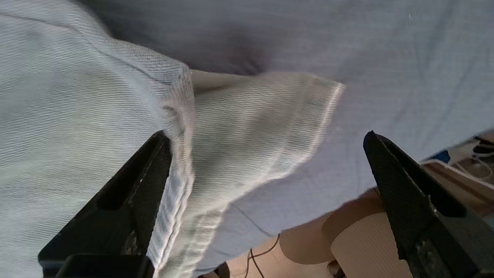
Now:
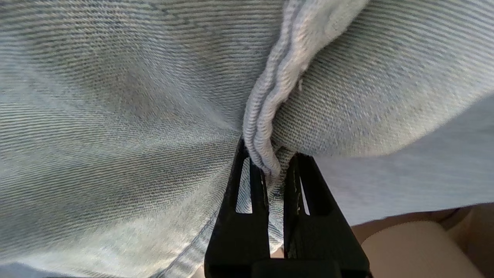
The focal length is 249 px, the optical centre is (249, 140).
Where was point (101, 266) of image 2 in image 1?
out of view
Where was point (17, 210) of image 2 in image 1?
out of view
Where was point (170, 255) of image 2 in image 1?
out of view
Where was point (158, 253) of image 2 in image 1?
out of view
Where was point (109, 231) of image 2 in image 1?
out of view
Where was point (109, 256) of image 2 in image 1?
out of view
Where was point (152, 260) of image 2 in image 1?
out of view
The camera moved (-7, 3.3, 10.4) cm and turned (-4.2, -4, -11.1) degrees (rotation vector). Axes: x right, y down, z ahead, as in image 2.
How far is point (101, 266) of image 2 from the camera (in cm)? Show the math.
Same point in image 1: out of view, so can't triangulate
Depth ≈ 15.3 cm
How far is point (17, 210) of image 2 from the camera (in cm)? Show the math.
Same point in image 1: out of view, so can't triangulate
Depth ≈ 12.5 cm
